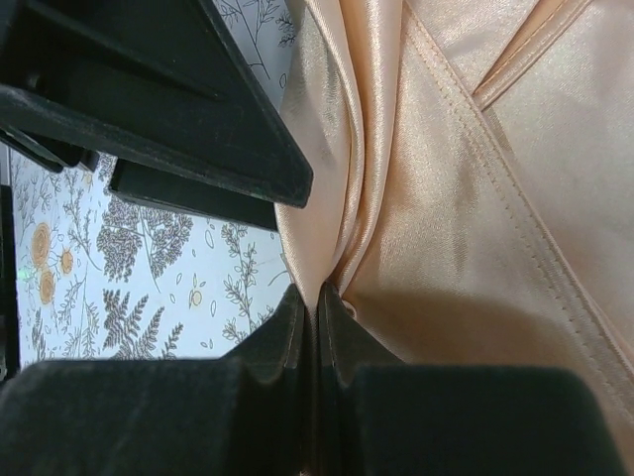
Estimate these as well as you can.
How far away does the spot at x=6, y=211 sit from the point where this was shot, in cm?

38.6 centimetres

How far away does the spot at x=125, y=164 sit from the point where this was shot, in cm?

16.2 centimetres

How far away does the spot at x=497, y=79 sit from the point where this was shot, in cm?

12.4 centimetres

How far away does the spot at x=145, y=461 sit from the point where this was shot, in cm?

2.9 centimetres

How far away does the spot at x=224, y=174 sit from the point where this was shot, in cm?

10.7 centimetres

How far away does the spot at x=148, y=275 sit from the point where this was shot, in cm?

23.5 centimetres

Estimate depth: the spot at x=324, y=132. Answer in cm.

14.4 centimetres

